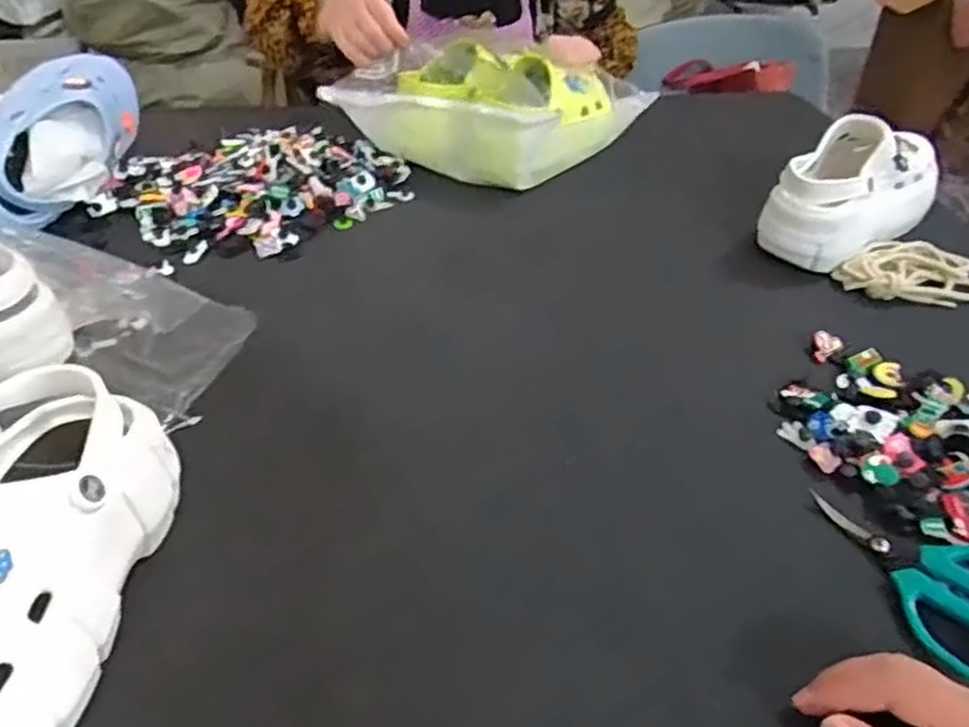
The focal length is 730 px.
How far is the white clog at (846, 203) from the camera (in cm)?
75.2
